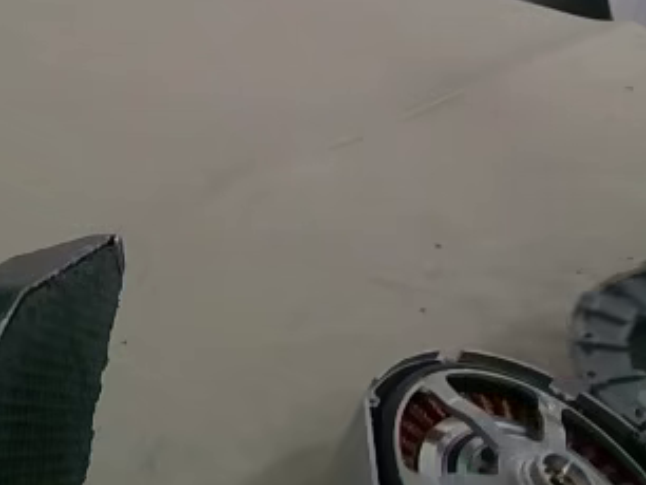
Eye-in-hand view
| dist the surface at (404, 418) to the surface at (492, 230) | 16.1 cm. |
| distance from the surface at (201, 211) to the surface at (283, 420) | 11.8 cm. |
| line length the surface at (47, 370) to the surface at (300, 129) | 32.3 cm. |
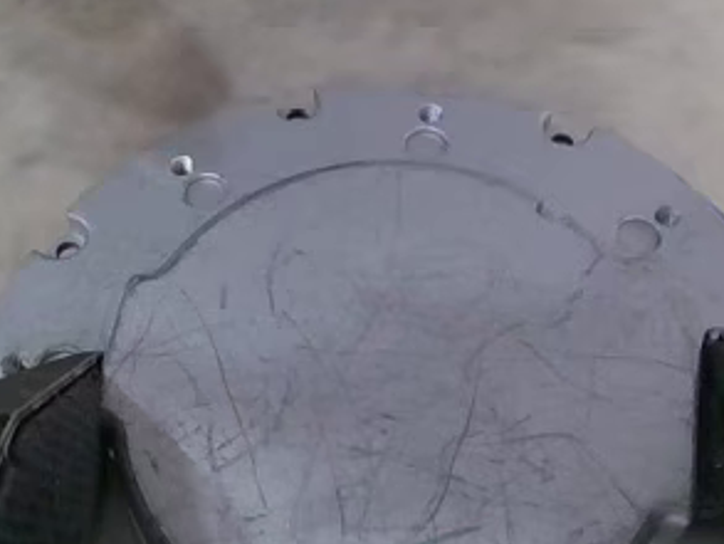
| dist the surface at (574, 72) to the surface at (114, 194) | 8.0 cm. |
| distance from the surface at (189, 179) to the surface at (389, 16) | 6.5 cm. |
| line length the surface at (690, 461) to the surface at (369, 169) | 4.8 cm. |
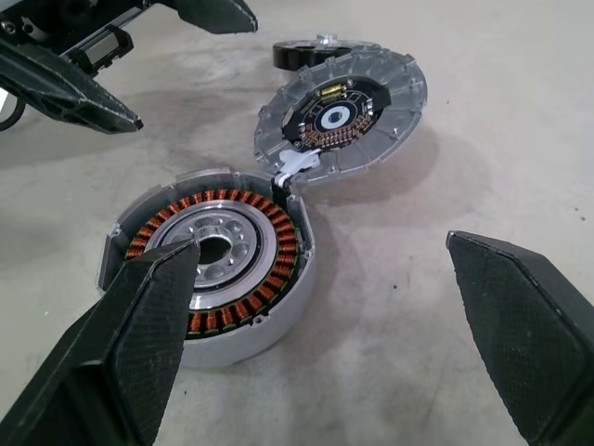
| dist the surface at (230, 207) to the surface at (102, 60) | 10.6 cm. |
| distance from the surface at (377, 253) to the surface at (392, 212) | 2.6 cm. |
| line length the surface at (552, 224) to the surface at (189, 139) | 21.1 cm. |
